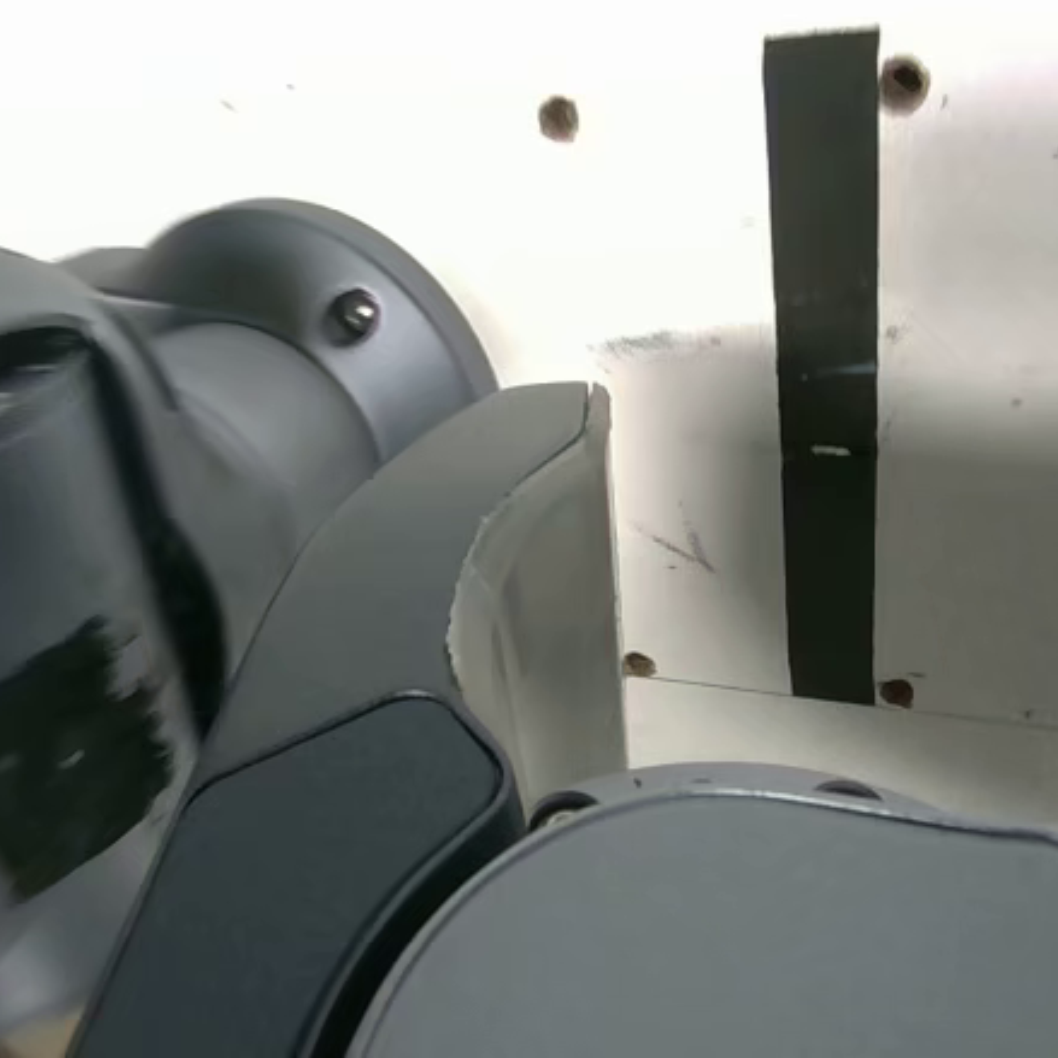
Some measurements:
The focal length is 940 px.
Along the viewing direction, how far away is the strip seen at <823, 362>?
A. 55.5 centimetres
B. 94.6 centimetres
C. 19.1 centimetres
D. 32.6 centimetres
C.
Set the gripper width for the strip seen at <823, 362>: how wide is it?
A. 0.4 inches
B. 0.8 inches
B.
